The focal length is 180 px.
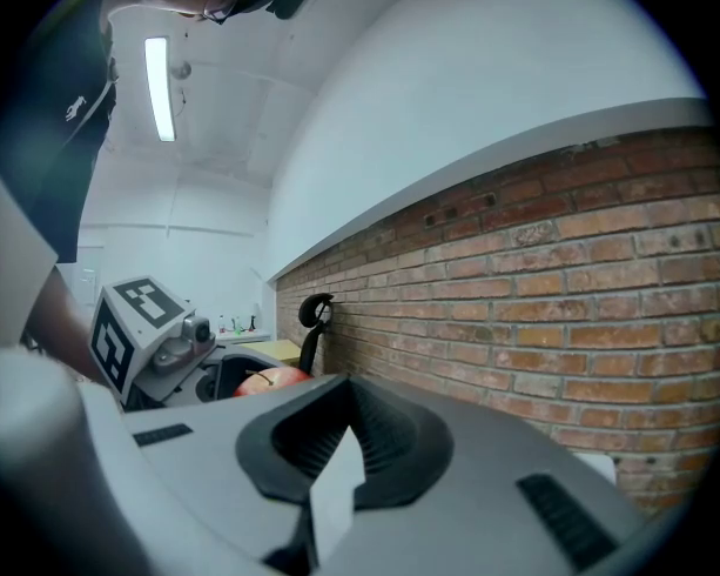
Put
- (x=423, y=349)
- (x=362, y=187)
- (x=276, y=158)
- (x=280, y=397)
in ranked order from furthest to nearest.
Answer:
(x=276, y=158)
(x=362, y=187)
(x=423, y=349)
(x=280, y=397)

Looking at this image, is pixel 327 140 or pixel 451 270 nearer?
pixel 451 270

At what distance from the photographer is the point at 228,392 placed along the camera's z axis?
5.72 inches

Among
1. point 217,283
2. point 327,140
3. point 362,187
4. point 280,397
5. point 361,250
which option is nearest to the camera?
point 280,397

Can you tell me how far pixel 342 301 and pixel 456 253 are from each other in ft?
1.993

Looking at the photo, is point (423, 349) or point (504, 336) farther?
point (423, 349)

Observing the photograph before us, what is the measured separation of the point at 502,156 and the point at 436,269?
0.344 meters

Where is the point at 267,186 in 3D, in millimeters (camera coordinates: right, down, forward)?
(-1406, -1549, 2321)

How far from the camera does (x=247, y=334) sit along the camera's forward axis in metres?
1.676

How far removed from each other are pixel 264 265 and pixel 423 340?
7.084 feet

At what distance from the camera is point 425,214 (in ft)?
1.789

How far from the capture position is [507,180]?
338 mm

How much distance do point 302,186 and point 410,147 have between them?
0.955 meters

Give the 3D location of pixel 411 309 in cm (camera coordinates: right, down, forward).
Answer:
(17.3, 7.3, 58.0)

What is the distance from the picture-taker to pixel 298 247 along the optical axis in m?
1.099

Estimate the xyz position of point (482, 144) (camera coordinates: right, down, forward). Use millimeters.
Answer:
(257, -304, 271)

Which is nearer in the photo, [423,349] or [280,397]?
[280,397]

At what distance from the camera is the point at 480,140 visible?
0.890 ft

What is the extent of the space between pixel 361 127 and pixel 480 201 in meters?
0.600

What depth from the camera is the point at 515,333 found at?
33.2 cm

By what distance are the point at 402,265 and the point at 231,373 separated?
57.5cm

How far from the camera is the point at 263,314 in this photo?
207.2 cm

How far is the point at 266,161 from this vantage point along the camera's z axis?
6.446ft
